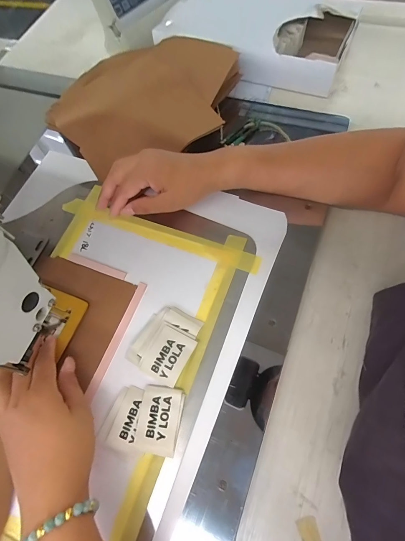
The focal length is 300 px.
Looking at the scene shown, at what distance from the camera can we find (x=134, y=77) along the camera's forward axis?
1.400 feet

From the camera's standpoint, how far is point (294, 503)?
276 mm

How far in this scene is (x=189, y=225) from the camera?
38.7 centimetres

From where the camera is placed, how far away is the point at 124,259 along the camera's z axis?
0.375 metres

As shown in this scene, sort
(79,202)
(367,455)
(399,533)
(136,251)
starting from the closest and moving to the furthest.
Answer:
(399,533) → (367,455) → (136,251) → (79,202)

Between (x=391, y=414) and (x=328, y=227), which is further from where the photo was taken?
(x=328, y=227)

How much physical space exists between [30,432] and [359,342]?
0.332 meters

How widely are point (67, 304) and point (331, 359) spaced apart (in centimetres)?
30.9

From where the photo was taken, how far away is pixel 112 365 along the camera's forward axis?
1.069 feet

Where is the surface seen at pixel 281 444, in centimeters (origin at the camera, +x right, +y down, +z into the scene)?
(8.0, 17.6, 29.9)

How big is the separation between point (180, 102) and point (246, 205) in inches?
6.49

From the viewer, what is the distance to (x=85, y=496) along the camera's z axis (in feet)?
0.777

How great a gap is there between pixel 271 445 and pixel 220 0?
2.391 feet

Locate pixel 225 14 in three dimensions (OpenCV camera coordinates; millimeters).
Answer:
(44, -497, 573)

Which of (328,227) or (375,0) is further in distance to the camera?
(375,0)

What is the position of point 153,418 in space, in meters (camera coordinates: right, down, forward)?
(-0.049, 0.148, 0.295)

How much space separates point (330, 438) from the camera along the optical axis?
0.964ft

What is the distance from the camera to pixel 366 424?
0.216 meters

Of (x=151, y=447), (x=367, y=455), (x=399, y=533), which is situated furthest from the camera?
(x=151, y=447)

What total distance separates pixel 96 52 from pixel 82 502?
74.9 centimetres

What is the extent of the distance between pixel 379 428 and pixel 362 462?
0.032 m

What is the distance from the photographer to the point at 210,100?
40.4 cm
